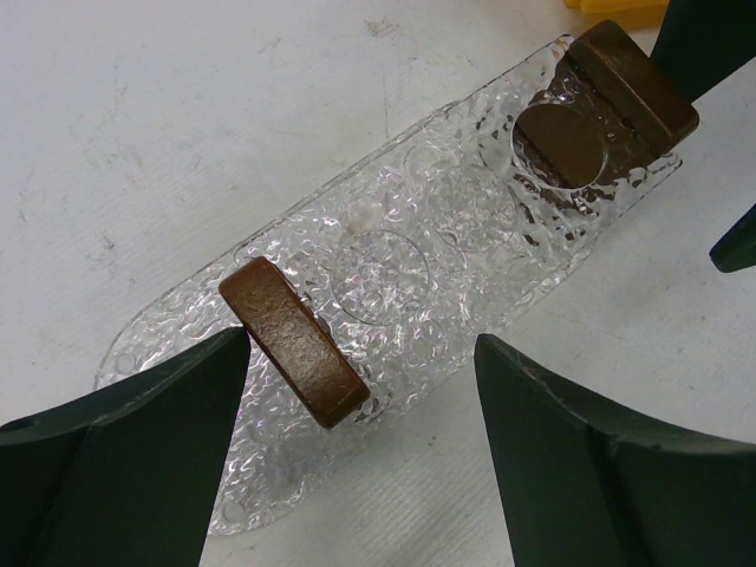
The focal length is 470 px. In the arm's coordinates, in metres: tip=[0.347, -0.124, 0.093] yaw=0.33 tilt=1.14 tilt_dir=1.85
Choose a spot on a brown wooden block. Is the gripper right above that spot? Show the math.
Brown wooden block: pixel (281, 325)
Spot straight below the gripper: (349, 365)
Offset right in the image ≈ -0.025 m
Offset up in the image ≈ 0.004 m
Image right, in the arm's axes = (cos(yaw), sin(yaw)) = (cos(0.33), sin(0.33)) = (0.946, 0.324)
Image up, in the arm's axes = (-sin(yaw), cos(yaw)) = (-0.324, 0.946)
Move = offset right * image right + offset up * image up = -0.025 * (0.946, 0.324) + 0.004 * (-0.324, 0.946) = (-0.025, -0.004) m
Goal = tip + move = (0.347, -0.124) + (-0.025, -0.004) = (0.322, -0.128) m
Distance to move = sqrt((-0.025)^2 + (-0.004)^2) = 0.025 m
Lined up (within 0.02 m)? 0.025 >= 0.02, so no
